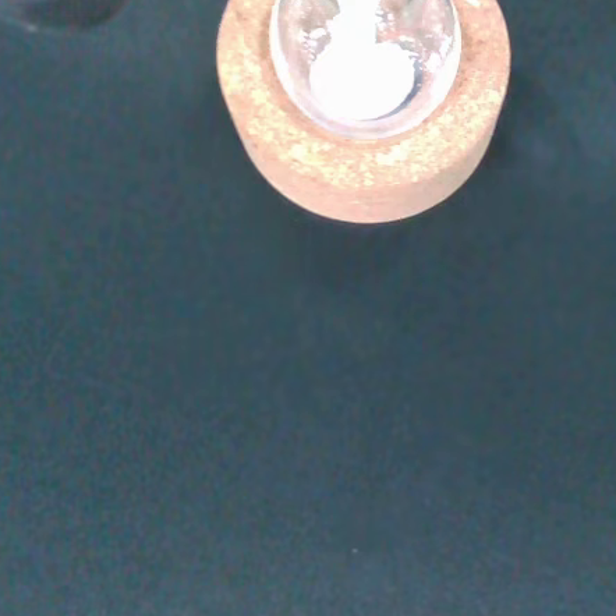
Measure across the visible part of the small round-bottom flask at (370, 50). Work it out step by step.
Actual size ~ 5.0 cm
Opposite edges: (271, 50), (460, 50)
Apparent size = 460 - 271 = 189 px
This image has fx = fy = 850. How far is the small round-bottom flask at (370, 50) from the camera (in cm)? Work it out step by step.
Depth = focal length * actual size / apparent size = 850 * 5.0 / 189 = 22.5 cm
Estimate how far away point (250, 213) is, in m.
0.25
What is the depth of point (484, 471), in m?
0.24
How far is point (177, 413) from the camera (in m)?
0.23
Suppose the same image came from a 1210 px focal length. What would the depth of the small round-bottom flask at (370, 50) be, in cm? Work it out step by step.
Depth = focal length * actual size / apparent size = 1210 * 5.0 / 189 = 32.0 cm
